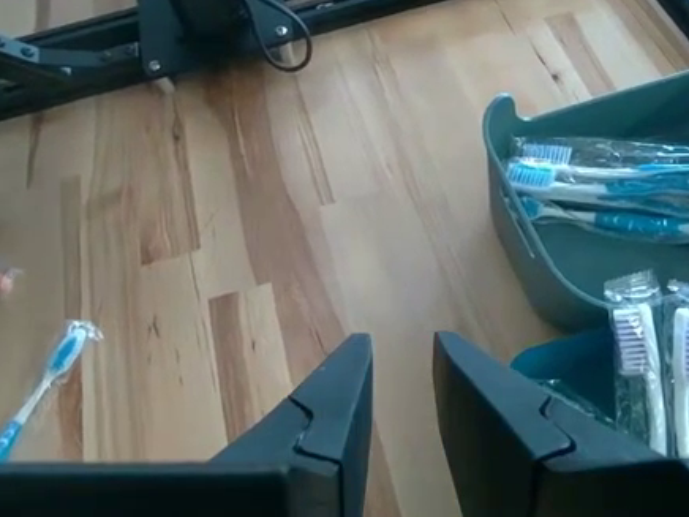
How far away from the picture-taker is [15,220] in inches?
15.61

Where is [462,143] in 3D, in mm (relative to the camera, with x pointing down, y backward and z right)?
(-86, -378, 88)

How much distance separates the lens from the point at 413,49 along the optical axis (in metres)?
0.426

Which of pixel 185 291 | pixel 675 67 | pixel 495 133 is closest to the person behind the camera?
pixel 495 133

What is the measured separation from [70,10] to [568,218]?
1.620 feet

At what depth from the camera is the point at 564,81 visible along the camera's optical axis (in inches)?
15.40

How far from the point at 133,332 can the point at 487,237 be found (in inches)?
9.60

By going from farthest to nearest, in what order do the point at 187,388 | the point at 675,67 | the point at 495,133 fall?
the point at 675,67 → the point at 187,388 → the point at 495,133

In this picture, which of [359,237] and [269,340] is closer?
[269,340]

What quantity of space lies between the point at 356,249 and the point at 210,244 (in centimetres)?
10.4

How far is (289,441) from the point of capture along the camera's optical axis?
6.1cm

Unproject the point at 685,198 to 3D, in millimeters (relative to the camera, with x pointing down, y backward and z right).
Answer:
(-36, -302, 207)

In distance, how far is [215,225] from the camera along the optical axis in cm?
37.2

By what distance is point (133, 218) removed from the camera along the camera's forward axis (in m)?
0.383

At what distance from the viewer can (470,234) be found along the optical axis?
343 mm

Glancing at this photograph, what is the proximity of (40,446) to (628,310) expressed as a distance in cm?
33.8

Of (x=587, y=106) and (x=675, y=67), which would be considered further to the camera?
(x=675, y=67)

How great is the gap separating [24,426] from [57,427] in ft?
0.072

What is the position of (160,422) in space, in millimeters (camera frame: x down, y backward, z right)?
(100, -312, -112)

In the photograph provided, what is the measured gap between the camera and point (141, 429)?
312mm

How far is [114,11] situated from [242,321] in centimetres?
32.5

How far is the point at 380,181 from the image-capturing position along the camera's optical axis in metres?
0.372

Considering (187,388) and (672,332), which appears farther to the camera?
(187,388)
